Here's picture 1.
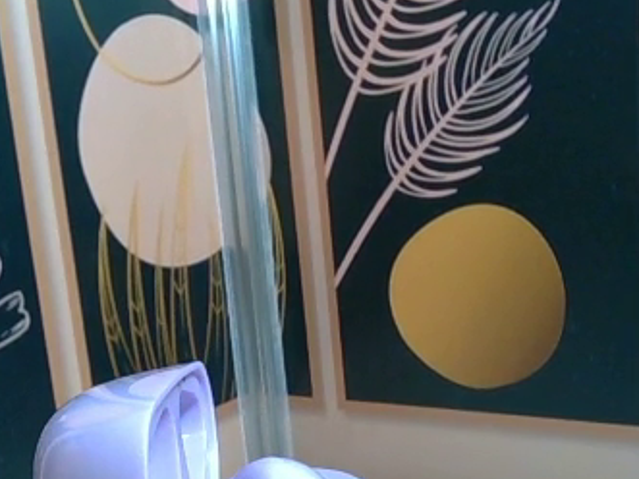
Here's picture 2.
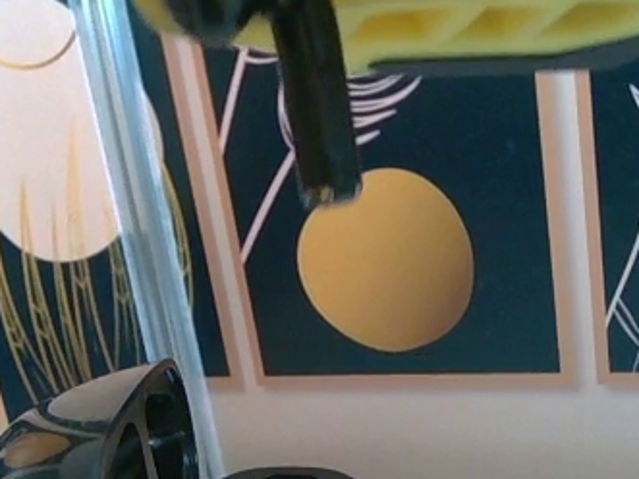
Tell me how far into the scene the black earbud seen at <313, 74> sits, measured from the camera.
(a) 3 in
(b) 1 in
a
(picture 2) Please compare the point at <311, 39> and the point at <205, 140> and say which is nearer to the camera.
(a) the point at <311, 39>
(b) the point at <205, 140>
a
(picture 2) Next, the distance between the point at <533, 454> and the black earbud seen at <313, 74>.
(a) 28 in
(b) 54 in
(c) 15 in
a
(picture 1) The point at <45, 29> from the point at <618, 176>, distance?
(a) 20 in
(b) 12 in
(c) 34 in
a
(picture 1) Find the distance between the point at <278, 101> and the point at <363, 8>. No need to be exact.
5 in
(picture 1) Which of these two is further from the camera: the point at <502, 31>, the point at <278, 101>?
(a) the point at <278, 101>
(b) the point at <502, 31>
a
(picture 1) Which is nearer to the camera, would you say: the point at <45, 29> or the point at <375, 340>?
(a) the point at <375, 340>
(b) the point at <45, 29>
b
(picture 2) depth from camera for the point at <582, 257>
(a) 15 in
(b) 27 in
b
